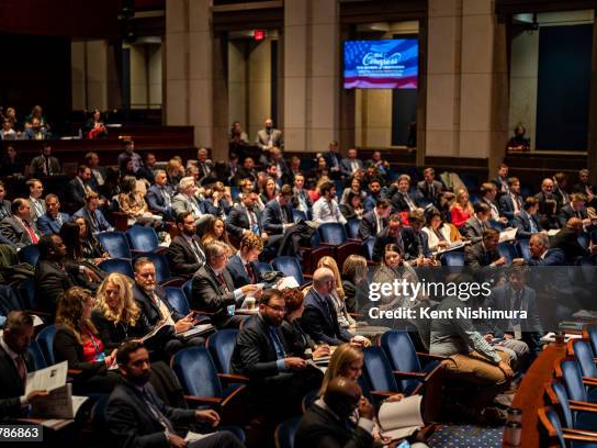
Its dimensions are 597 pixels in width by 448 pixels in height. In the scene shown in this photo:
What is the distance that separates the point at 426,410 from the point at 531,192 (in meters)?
9.02

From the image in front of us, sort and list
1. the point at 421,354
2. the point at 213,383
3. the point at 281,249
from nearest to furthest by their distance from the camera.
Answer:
the point at 213,383 < the point at 421,354 < the point at 281,249

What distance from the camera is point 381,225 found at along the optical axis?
33.2 feet

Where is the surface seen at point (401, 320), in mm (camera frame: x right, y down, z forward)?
(906, 848, 7156)

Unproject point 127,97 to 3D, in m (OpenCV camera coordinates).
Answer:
(-5.09, -3.78, 24.10)

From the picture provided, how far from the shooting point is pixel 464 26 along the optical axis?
1453 centimetres

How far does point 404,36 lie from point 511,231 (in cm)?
920

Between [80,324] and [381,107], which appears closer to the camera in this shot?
[80,324]

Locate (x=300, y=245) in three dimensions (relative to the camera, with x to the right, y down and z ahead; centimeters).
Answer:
(2, 26, 992)

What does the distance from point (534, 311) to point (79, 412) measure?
14.5 feet

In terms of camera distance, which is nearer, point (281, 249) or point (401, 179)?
point (281, 249)

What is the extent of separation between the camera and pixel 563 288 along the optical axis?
8762 millimetres

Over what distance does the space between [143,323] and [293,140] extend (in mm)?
11329

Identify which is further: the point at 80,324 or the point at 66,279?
the point at 66,279

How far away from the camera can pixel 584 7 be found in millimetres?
13512

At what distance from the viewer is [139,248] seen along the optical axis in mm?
8930

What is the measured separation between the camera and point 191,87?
17834 mm

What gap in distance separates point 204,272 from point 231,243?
328 centimetres

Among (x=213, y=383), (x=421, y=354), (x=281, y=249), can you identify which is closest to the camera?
(x=213, y=383)

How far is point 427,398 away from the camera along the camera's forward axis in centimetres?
585

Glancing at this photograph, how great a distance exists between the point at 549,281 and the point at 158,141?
33.4 feet

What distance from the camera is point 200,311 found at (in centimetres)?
661

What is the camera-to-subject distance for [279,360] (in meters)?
5.21
